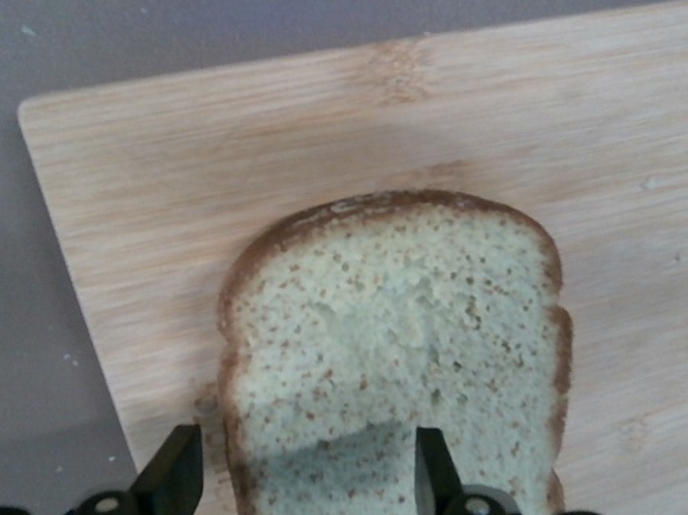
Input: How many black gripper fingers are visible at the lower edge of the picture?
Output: Two
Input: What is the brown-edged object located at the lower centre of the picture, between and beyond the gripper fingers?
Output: It is a slice of bread.
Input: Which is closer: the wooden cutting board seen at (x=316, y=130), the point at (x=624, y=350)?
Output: The wooden cutting board seen at (x=316, y=130)
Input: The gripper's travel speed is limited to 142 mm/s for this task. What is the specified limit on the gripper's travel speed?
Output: The gripper's travel speed is limited to 142 mm/s.
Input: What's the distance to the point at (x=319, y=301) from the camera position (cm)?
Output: 14.6 cm
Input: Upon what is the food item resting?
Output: A wooden cutting board
